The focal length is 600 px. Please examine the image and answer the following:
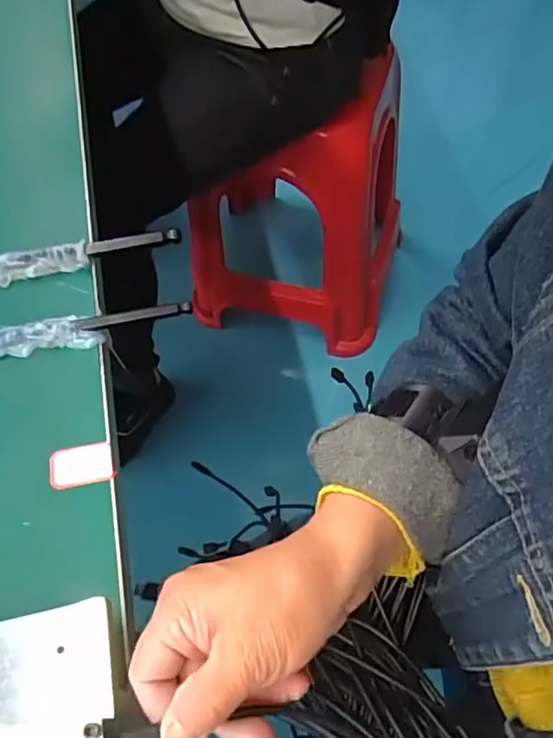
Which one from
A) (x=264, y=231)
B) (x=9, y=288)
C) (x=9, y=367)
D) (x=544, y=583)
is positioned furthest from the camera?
(x=264, y=231)

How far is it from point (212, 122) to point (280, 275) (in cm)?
81.1

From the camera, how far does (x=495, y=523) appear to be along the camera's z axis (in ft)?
0.802

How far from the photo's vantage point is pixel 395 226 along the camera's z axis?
1.366m

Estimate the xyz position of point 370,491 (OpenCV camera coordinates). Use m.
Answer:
(0.044, 0.057, 0.273)

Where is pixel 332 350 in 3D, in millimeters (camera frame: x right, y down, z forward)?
(119, -35, 1276)

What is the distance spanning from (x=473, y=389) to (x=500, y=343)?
0.089 feet

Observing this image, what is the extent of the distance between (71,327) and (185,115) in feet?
2.024

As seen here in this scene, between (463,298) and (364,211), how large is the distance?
856 mm

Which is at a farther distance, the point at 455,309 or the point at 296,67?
the point at 296,67

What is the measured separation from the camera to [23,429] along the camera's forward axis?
382 mm

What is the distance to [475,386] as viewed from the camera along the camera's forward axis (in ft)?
1.029

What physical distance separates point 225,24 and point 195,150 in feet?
0.684

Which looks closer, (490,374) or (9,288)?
(490,374)

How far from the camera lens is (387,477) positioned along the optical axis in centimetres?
27.4

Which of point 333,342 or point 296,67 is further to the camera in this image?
point 333,342

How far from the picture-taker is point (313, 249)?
5.485ft

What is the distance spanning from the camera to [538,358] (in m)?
0.215

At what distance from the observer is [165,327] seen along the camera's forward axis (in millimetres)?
1259

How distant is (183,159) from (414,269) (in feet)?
2.493

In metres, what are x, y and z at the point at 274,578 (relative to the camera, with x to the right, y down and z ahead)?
(-0.001, 0.088, 0.245)

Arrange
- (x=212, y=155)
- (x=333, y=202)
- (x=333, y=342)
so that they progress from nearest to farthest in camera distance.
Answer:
1. (x=212, y=155)
2. (x=333, y=202)
3. (x=333, y=342)

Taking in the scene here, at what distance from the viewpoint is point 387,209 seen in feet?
4.267
